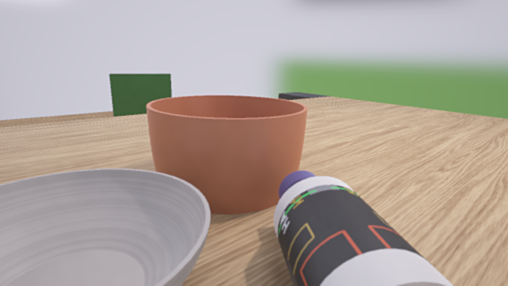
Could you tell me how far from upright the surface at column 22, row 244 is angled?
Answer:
~50°
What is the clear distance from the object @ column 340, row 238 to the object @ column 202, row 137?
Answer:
~0.017 meters
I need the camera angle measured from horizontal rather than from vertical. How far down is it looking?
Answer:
~16°
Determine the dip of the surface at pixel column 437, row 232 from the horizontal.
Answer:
~0°
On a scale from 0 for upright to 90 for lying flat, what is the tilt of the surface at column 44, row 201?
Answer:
~32°
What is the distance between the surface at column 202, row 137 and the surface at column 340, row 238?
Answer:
~0.115 meters
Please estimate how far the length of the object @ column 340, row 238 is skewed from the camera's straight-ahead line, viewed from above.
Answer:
~8°
